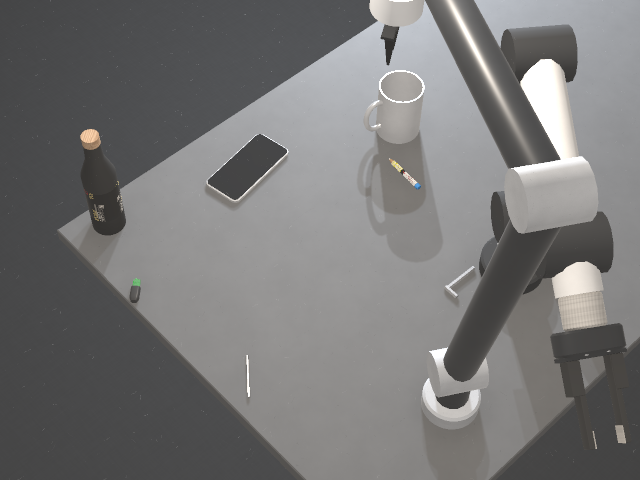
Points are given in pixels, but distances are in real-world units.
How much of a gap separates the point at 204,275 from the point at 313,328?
0.715 ft

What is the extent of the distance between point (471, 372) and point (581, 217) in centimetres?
52.5

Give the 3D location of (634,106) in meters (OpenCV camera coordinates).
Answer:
(0.618, -0.262, 2.199)

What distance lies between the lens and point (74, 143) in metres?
3.35

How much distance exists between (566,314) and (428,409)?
328 mm

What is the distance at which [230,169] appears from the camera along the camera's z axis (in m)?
2.08

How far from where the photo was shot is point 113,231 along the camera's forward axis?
1988 mm

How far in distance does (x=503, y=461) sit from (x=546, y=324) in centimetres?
27.1

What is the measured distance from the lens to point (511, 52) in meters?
1.65

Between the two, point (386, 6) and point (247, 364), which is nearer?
point (386, 6)

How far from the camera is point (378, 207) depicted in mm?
2040

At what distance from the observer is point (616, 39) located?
2.31 meters

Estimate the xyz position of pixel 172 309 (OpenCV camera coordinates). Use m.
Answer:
(-0.251, 0.118, 1.902)

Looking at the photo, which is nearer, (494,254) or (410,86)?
(494,254)

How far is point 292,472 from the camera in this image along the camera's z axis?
5.729ft

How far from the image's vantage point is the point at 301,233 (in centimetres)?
200.2

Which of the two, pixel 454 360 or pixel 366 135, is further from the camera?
pixel 366 135
